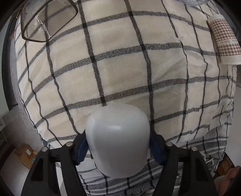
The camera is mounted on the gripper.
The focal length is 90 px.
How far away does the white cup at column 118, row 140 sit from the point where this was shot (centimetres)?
From the viewpoint of this photo, the white cup at column 118, row 140 is 7.5 centimetres away.
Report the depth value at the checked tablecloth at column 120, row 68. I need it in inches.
From the lens, the checked tablecloth at column 120, row 68 is about 3.9 inches away.
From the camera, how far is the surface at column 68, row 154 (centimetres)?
In camera coordinates, the surface at column 68, row 154 has a depth of 5.8 centimetres.
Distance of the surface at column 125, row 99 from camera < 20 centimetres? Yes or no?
yes
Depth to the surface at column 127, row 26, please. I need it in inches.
In camera coordinates, the surface at column 127, row 26 has a depth of 3.1 inches.
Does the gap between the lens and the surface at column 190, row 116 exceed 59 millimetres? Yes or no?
yes
